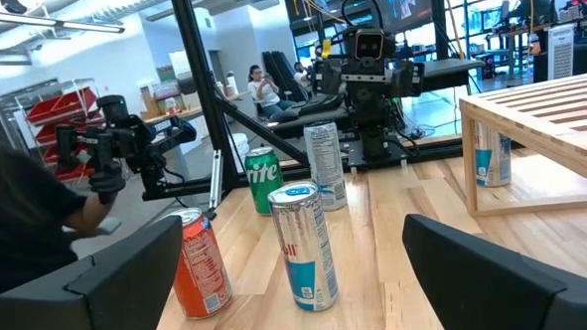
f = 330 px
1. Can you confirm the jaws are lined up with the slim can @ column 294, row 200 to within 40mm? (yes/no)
no
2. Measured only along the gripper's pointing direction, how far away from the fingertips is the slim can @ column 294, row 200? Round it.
19cm
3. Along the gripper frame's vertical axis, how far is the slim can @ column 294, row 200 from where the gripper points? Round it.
8cm down
